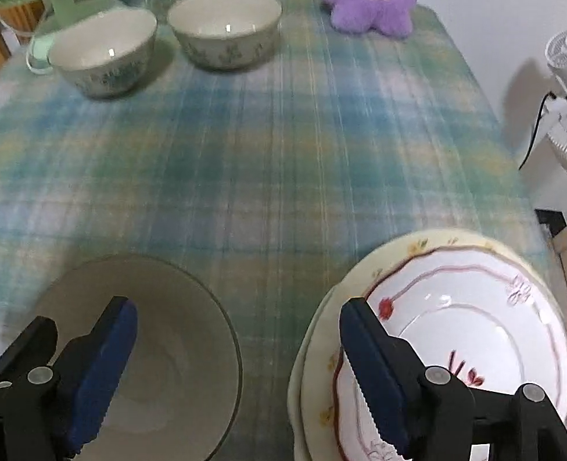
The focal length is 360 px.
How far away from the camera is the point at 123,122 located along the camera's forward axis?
0.330m

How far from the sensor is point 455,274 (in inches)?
8.58

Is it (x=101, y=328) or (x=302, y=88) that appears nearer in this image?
(x=101, y=328)

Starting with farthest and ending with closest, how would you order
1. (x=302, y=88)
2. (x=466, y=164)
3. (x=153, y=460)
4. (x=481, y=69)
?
(x=481, y=69)
(x=302, y=88)
(x=466, y=164)
(x=153, y=460)

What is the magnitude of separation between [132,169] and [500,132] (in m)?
0.403

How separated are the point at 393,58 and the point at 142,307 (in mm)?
411

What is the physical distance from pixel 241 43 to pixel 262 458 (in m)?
0.348

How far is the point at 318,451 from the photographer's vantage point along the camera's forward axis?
0.165 metres

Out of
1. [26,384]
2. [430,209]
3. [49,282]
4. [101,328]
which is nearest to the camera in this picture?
[26,384]

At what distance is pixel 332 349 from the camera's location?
0.633ft

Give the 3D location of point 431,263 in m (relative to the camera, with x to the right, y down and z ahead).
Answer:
(0.096, 0.022, 0.217)

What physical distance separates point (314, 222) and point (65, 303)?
0.190m

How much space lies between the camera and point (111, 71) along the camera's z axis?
29.0 cm

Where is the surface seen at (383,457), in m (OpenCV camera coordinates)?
(0.059, 0.124, 0.163)

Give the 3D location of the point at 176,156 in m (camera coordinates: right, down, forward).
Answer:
(-0.097, -0.068, 0.311)

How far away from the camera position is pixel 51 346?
11.5 centimetres

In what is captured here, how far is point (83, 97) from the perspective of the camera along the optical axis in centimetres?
35.1

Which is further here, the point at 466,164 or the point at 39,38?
the point at 39,38

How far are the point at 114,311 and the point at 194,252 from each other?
168mm

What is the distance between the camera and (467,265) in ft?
0.716

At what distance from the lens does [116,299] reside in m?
0.105

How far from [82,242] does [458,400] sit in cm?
28.3

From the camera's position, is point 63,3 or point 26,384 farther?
point 63,3
